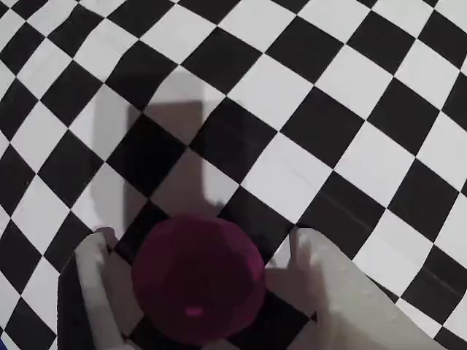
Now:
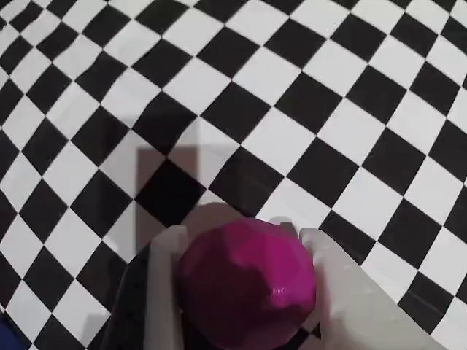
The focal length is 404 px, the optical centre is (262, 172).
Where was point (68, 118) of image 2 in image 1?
[38, 77]
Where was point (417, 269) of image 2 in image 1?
[433, 242]
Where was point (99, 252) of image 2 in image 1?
[67, 224]
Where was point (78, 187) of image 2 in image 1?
[46, 152]
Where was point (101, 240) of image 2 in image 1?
[70, 210]
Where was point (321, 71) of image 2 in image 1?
[318, 16]
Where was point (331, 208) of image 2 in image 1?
[333, 169]
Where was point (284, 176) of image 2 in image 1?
[277, 131]
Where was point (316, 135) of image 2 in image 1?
[314, 85]
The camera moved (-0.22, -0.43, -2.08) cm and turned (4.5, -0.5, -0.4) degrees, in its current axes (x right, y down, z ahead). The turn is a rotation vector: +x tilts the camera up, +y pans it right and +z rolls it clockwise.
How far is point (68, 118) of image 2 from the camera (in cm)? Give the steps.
Same point in image 1: (38, 77)
Lens distortion: too large to triangulate
Depth ≈ 15.2 cm
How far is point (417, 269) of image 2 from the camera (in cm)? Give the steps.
Same point in image 1: (433, 242)
Lens distortion: too large to triangulate
Depth ≈ 13.3 cm
